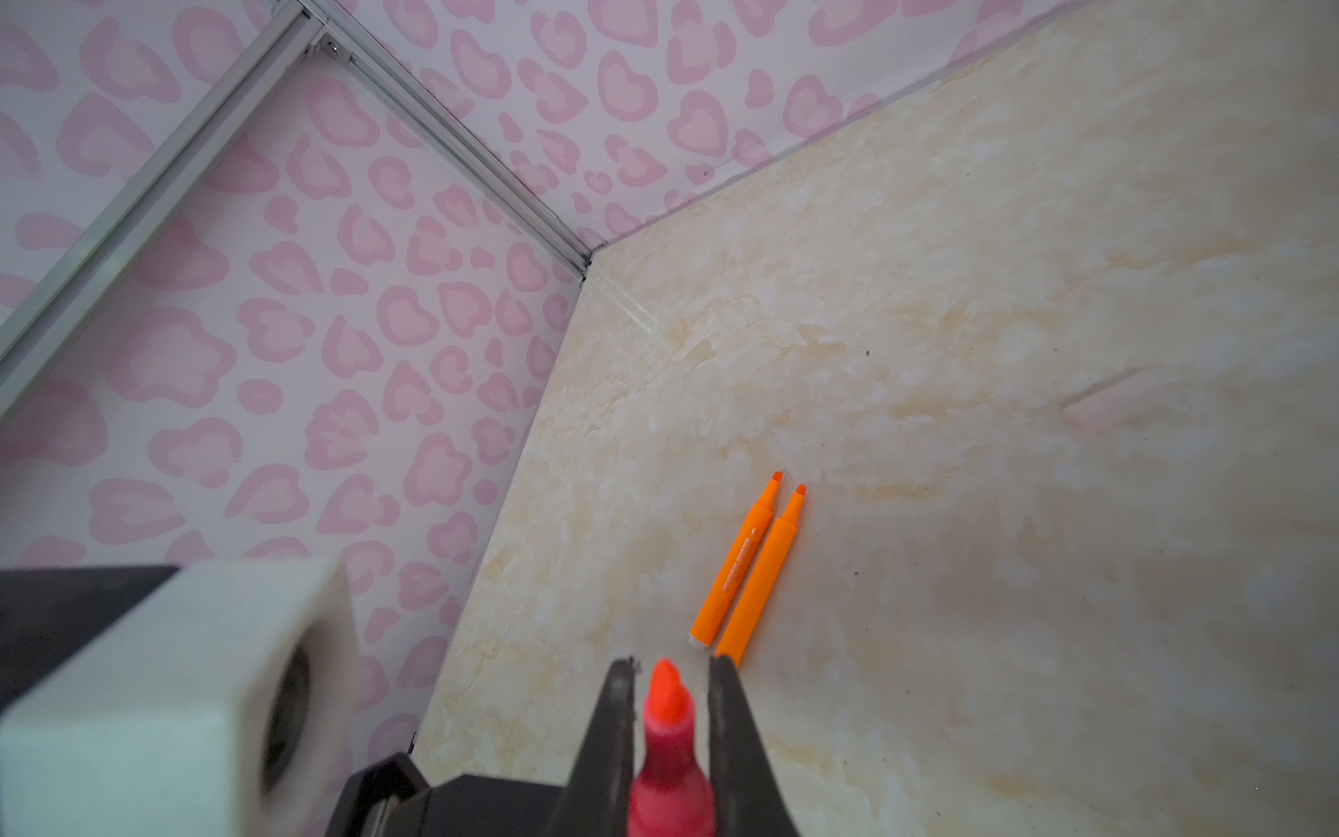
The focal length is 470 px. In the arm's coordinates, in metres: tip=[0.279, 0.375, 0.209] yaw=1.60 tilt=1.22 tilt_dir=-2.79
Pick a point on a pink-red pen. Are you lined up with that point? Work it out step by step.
Pink-red pen: at (670, 761)
Where the gripper would land, going straight down: (660, 688)
Gap right in the picture ≈ 0.018 m
Gap up in the picture ≈ -0.013 m
Picture right, in the arm's axes = (cos(yaw), sin(yaw)) = (cos(1.60), sin(1.60)) = (-0.029, 1.000)
Picture up, in the arm's axes = (-sin(yaw), cos(yaw)) = (-1.000, -0.029)
Move = gap right × picture right + gap up × picture up = 0.018 × (-0.029, 1.000) + (-0.013) × (-1.000, -0.029) = (0.012, 0.018) m
Goal = tip + move = (0.279, 0.375) + (0.012, 0.018) = (0.291, 0.393) m
Length of the move = √(0.012² + 0.018²) = 0.022 m
Lined up (within 0.02 m)? 0.022 ≥ 0.02, so no
